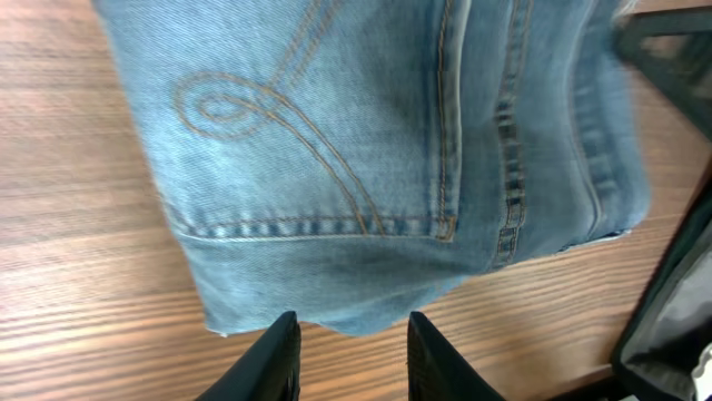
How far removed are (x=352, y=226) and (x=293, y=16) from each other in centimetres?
10.3

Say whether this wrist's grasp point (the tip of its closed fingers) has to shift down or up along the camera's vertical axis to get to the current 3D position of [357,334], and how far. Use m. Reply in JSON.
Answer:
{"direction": "down", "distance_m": 0.059}

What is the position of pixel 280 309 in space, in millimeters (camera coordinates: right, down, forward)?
(-43, 60, 203)

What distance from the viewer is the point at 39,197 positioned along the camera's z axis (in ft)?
0.497

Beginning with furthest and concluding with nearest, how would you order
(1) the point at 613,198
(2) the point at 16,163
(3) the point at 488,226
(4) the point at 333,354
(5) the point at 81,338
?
(1) the point at 613,198, (4) the point at 333,354, (3) the point at 488,226, (5) the point at 81,338, (2) the point at 16,163

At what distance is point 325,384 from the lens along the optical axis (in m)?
0.264

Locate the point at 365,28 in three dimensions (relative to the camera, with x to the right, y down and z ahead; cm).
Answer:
(0.4, -7.7, 16.0)

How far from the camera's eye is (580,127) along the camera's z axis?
0.778 feet

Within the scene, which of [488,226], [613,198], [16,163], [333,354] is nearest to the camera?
[16,163]

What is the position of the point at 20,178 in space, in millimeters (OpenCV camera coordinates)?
(-138, -9, 146)

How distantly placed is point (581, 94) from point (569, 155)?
0.039 meters

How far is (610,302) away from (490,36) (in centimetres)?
32.1

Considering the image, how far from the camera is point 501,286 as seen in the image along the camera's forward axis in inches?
11.38

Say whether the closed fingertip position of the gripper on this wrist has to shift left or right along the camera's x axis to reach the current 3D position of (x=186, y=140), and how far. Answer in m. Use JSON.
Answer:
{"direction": "left", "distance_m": 0.072}

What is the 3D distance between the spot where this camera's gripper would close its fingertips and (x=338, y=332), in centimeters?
16.0

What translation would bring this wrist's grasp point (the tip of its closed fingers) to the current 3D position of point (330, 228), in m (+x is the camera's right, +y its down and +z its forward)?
(-0.012, -0.019, 0.094)

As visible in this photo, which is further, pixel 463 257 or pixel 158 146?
pixel 463 257

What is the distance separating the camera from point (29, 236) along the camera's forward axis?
156 mm

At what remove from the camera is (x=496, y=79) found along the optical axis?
19.6 centimetres

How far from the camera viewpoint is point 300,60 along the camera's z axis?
0.509 feet

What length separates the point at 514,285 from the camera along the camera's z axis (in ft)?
0.968

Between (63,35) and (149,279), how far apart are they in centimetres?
11.3

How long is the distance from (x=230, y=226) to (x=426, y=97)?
0.117 m

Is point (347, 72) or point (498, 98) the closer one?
point (347, 72)

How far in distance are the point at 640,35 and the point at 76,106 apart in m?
0.245

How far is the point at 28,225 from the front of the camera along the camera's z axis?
15.4cm

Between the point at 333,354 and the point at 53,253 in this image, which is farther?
the point at 333,354
